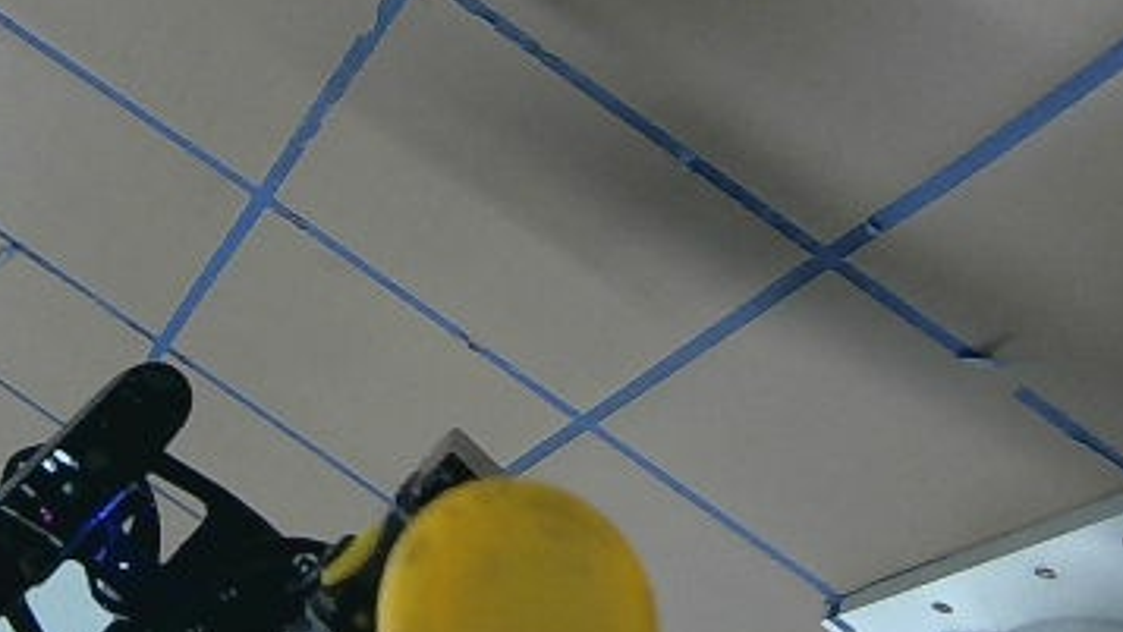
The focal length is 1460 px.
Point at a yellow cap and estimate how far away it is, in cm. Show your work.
Location: (517, 598)
Edges: (379, 630), (655, 630)
Size in pixels = 655 - 379 = 276 px
Physical size ~ 4.5 cm
Distance from the camera = focal length * physical size / size in pixels = 1460 * 4.5 / 276 = 23.8 cm
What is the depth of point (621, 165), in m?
0.72
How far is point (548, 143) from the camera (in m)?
0.73
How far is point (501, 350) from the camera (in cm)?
87.7
